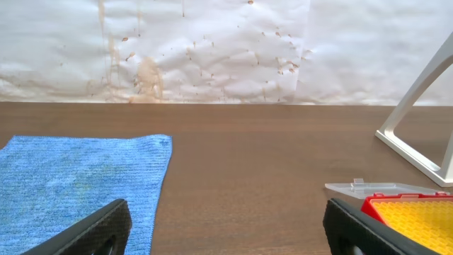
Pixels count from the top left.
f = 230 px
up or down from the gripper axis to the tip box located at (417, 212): Down
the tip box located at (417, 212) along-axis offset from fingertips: 12.0 cm
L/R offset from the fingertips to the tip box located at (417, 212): Right 20.2 cm
